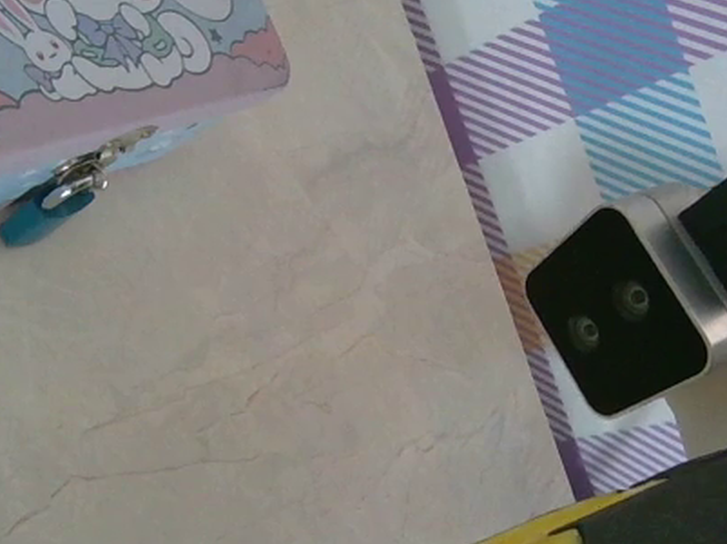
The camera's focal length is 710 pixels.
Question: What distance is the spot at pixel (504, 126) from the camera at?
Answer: Estimated at 0.632 m.

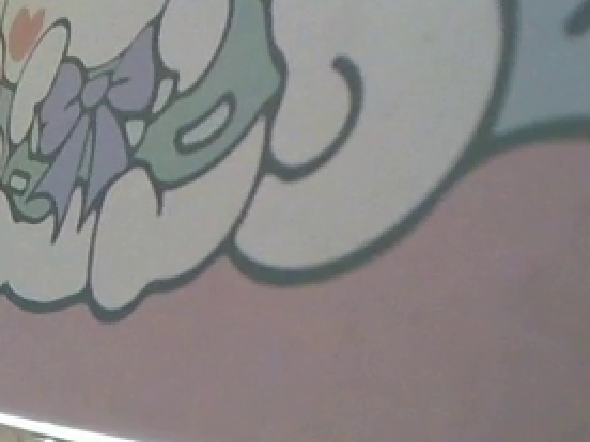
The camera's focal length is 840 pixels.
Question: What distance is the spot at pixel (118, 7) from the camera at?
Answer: Estimated at 0.078 m.

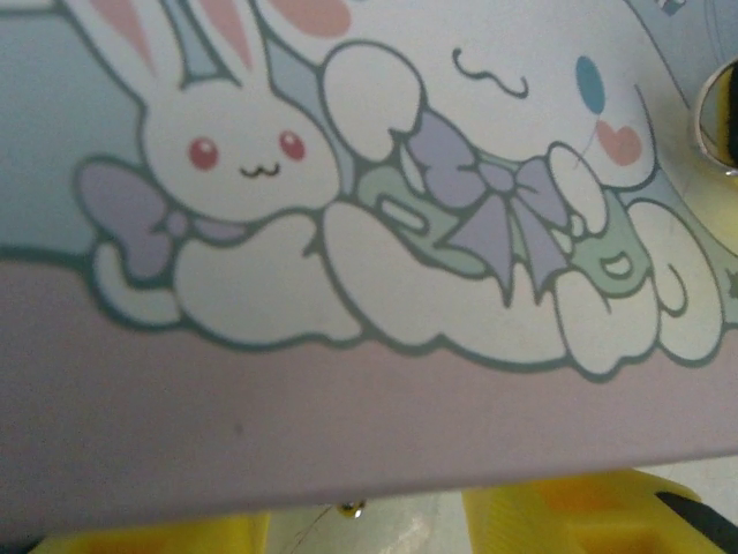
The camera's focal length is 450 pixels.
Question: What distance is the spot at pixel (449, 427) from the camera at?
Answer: Estimated at 0.035 m.

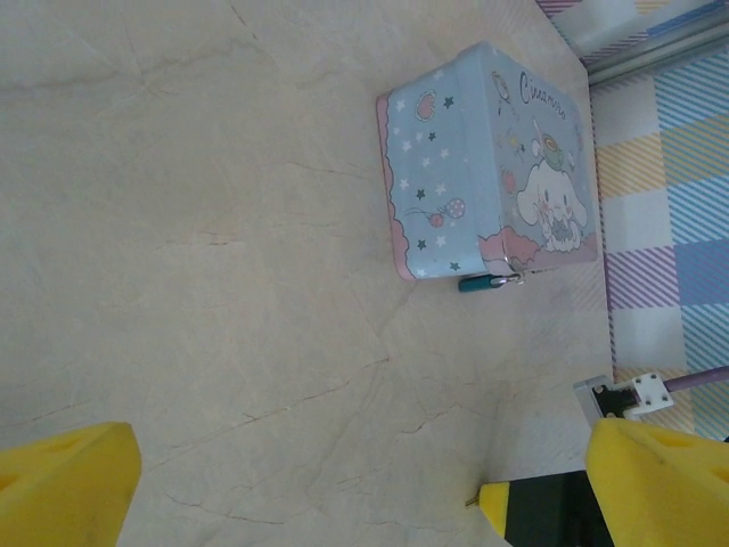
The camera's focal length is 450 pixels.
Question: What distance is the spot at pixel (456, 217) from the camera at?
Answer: Estimated at 0.251 m.

